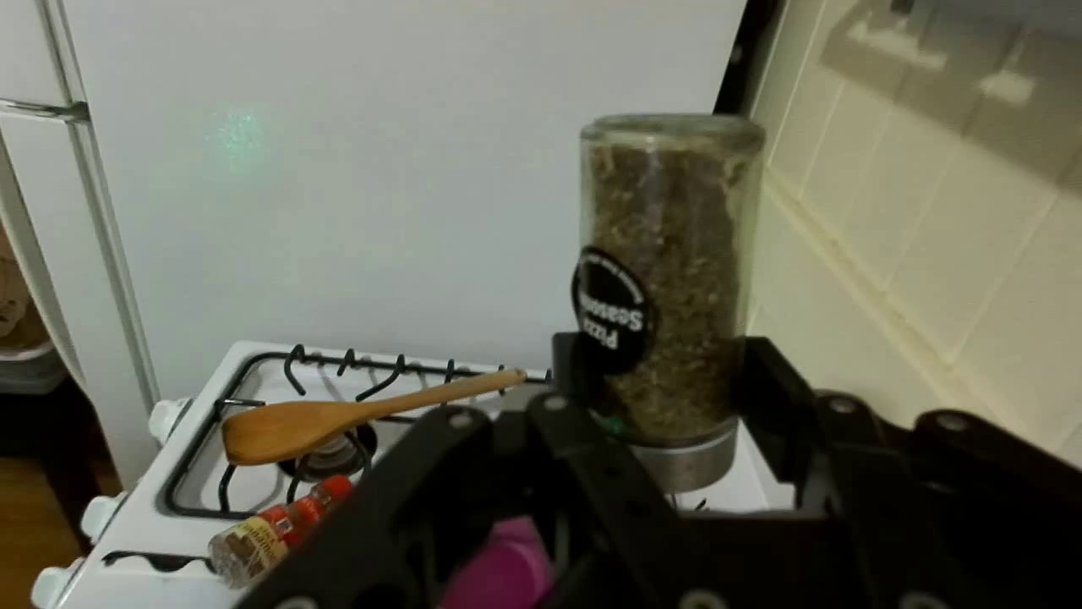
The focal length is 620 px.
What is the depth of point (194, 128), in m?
0.638
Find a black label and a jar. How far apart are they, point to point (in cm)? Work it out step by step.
Black label: pixel (610, 301), depth ≈ 14.2 cm
Jar: pixel (670, 163), depth ≈ 12.5 cm
Offset in the image plane ≈ 3.0 cm
Depth offset = 14.2 - 12.5 = 1.7 cm
Total distance = √(offset in the image plane² + depth offset²) = √(3.0² + 1.7²) = 3.4 cm
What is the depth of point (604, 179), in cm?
13.3
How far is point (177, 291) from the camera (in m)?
0.741
